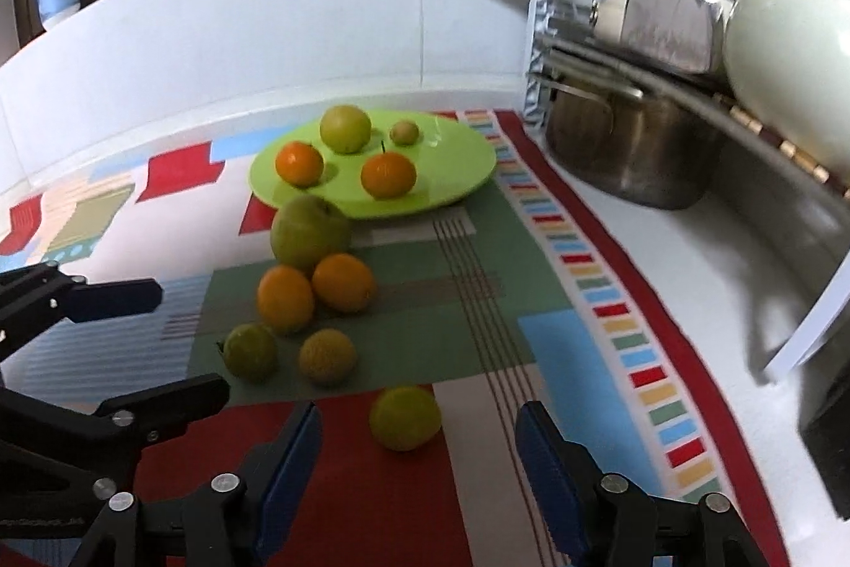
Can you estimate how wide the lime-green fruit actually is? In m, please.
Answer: I'd estimate 0.030 metres.
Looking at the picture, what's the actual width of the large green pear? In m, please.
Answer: It measures about 0.047 metres.
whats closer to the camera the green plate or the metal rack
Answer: The metal rack.
